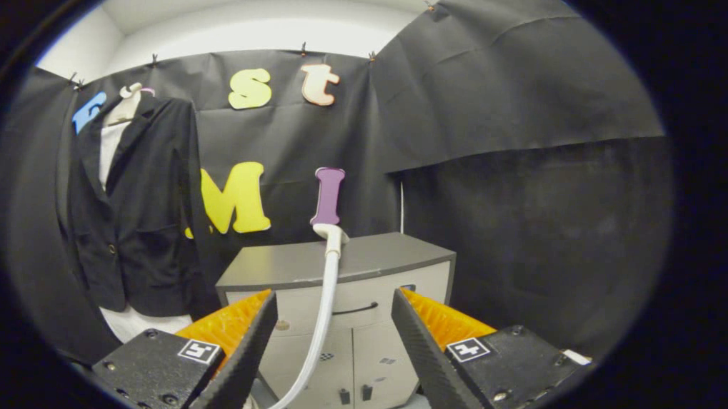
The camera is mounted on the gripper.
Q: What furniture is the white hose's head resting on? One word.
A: Cabinet
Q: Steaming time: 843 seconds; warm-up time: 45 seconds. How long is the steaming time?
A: 843 seconds
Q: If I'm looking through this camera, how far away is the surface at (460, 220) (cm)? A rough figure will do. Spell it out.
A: seventy-six centimetres
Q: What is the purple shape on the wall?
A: A letter I
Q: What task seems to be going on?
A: The gripper seems to be getting ready to steam a hanging garment.
